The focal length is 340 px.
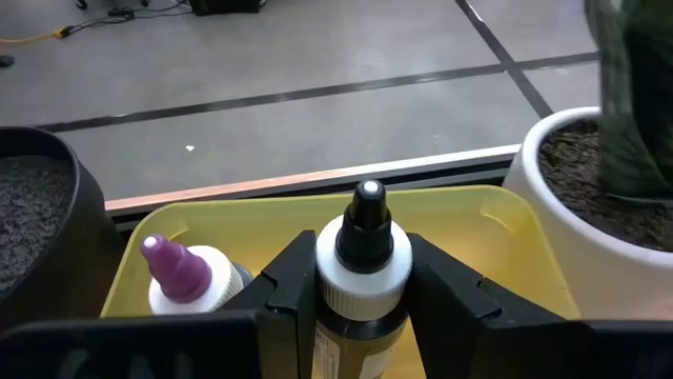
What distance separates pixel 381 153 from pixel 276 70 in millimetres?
761

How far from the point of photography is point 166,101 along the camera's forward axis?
5.162ft

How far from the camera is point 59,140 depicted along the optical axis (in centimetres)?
15.6

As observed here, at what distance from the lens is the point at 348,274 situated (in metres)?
0.087

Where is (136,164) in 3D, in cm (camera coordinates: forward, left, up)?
(133.4, 80.2, 11.0)

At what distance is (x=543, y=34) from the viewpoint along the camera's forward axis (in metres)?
1.782

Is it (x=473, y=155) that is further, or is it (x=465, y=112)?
(x=465, y=112)

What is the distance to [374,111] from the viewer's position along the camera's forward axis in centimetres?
144.9

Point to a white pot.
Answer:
(589,211)

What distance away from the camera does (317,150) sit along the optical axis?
1328mm

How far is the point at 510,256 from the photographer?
0.173 m

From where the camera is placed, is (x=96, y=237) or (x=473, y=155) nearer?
(x=96, y=237)

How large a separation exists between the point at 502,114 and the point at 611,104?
4.690 feet

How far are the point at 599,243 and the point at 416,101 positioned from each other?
55.96 inches

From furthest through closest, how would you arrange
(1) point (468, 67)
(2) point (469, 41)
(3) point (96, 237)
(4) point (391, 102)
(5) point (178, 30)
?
(5) point (178, 30) > (2) point (469, 41) > (1) point (468, 67) > (4) point (391, 102) > (3) point (96, 237)

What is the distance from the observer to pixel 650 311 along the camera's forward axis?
0.154m

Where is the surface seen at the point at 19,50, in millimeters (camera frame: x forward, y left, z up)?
(1969, 1865, 831)

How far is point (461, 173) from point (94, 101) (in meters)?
1.922
